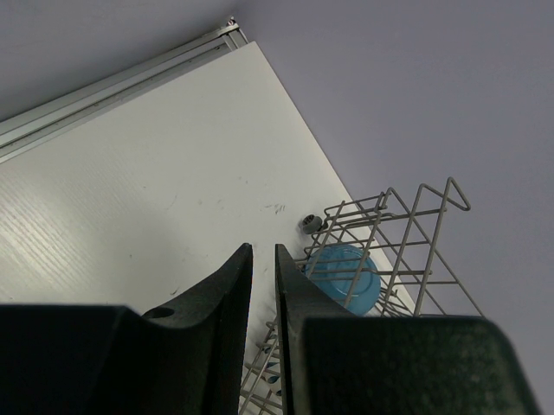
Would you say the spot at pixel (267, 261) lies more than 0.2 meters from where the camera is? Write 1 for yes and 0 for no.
1
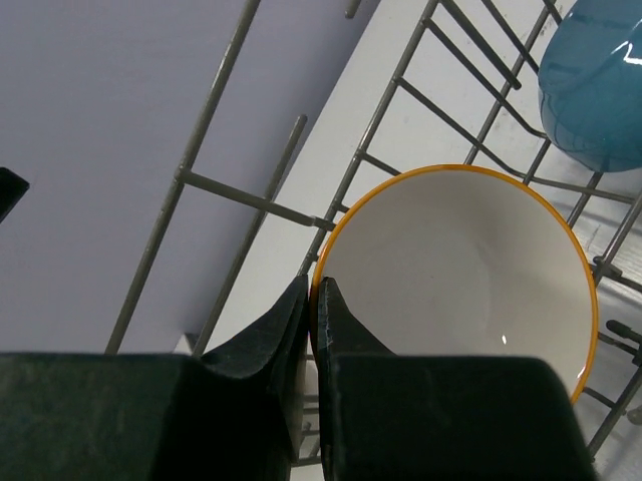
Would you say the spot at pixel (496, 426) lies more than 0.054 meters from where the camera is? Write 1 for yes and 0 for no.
0
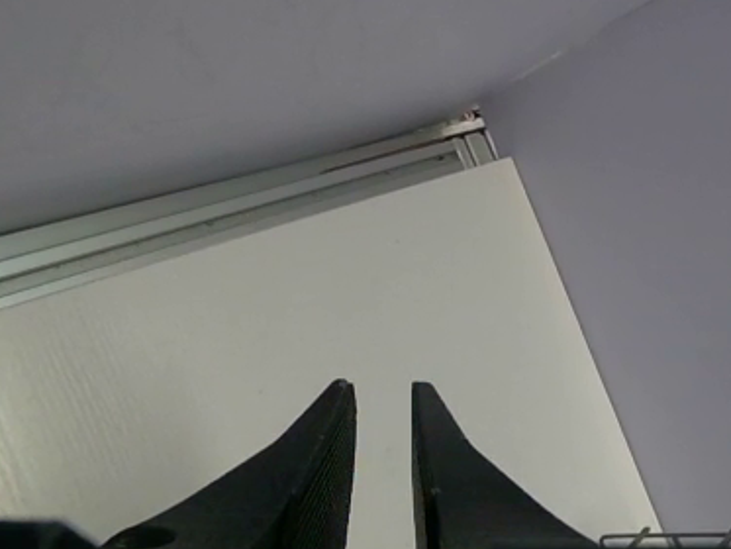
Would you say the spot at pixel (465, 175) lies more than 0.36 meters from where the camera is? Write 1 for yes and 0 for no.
1
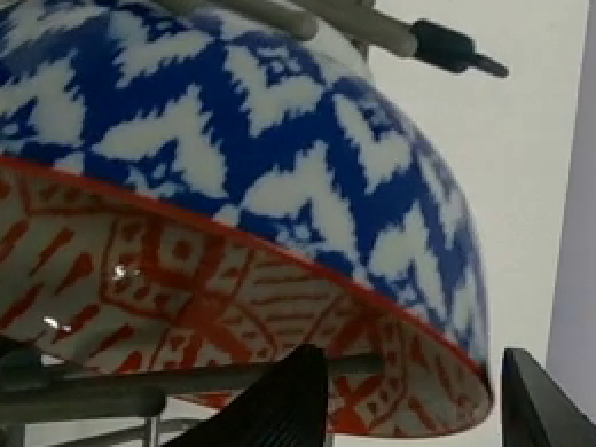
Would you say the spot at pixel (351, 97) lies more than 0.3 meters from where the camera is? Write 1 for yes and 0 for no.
0
